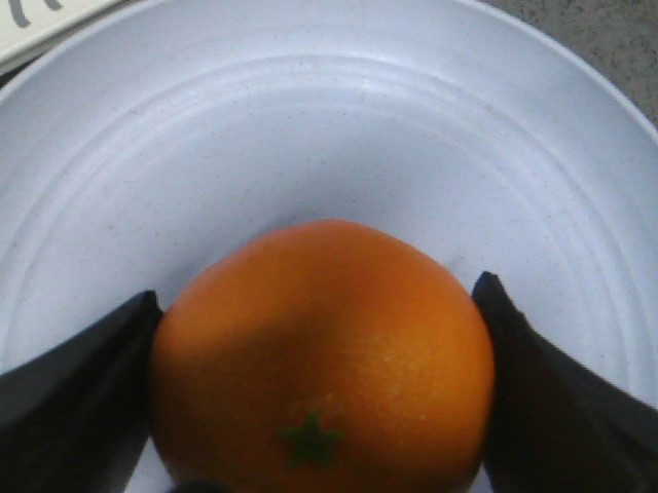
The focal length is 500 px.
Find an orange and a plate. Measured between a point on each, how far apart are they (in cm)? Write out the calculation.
Orange: at (323, 359), depth ≈ 8.2 cm
Plate: at (190, 127), depth ≈ 16.6 cm
Difference across the image ≈ 7.0 cm
Depth difference = 16.6 − 8.2 = 8.4 cm
Distance = √(difference across the image² + depth difference²) = √(7.0² + 8.4²) = 10.9 cm
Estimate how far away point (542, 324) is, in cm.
16.0
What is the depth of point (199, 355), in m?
0.087
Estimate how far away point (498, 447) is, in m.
0.096
